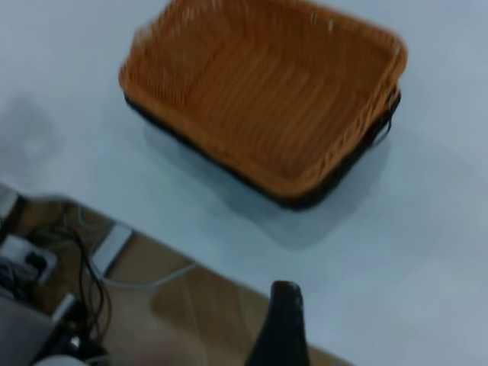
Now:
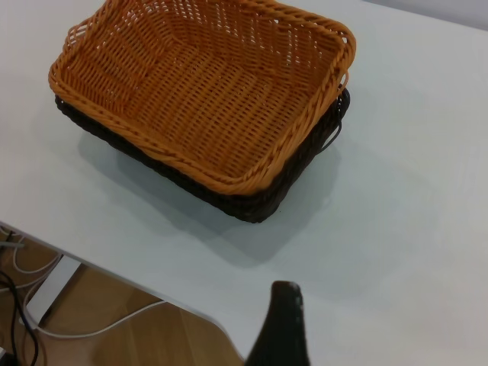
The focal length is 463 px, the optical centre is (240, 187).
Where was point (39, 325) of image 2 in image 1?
[103, 275]
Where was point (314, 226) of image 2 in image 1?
[359, 215]
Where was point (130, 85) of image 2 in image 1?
[190, 78]
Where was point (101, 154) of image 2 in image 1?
[163, 141]
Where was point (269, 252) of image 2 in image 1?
[316, 239]
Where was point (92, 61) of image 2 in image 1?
[156, 60]
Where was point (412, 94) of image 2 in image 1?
[463, 83]
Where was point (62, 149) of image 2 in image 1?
[129, 136]
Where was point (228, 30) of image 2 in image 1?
[283, 30]
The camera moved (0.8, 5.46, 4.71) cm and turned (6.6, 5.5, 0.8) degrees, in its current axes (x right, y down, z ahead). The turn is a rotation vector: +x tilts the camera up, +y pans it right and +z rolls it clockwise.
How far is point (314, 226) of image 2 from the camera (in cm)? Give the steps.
Same point in image 1: (359, 215)
Lens distortion: small
Without the rotation = (359, 215) rotated by (-6.6, -5.5, -0.8) degrees = (315, 267)
Disparity in y = 267 - 226 = 41 px
Pixels from centre = 267 - 187 = 80 px
Depth = (focal length * move down - pixels from centre * move ahead) / disparity = (463 * 5.46 - 80 * 4.71) / 41 = (2527.98 - 376.8) / 41 = 2151.18 / 41 = 52.5 cm
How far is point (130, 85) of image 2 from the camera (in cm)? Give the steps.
Same point in image 1: (190, 78)
Lens distortion: small
Without the rotation = (190, 78) rotated by (-6.6, -5.5, -0.8) degrees = (145, 133)
Disparity in y = 133 - 85 = 48 px
Pixels from centre = 133 - 187 = -54 px
Depth = (focal length * move down - pixels from centre * move ahead) / disparity = (463 * 5.46 - (-54) * 4.71) / 48 = (2527.98 - (-254.34)) / 48 = 2782.32 / 48 = 58.0 cm
